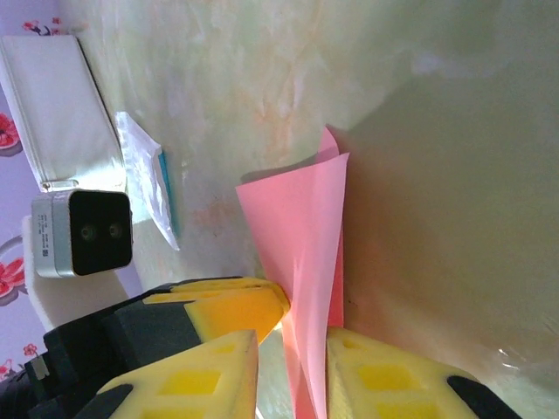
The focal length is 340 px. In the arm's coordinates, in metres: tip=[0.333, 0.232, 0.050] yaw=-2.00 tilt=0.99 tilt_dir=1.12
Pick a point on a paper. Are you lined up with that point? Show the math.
Paper: at (292, 209)
Spot straight below the gripper: (380, 294)
Gap right in the picture ≈ -0.045 m
Gap up in the picture ≈ 0.016 m
Picture right, in the arm's axes = (cos(yaw), sin(yaw)) = (cos(-2.00), sin(-2.00)) = (-0.416, -0.909)
Picture up, in the arm's axes = (-sin(yaw), cos(yaw)) = (0.909, -0.416)
Move = gap right × picture right + gap up × picture up = -0.045 × (-0.416, -0.909) + 0.016 × (0.909, -0.416) = (0.033, 0.034) m
Goal = tip + move = (0.333, 0.232) + (0.033, 0.034) = (0.366, 0.266) m
Length of the move = √(0.033² + 0.034²) = 0.047 m
Lined up (within 0.02 m)? 0.047 ≥ 0.02, so no
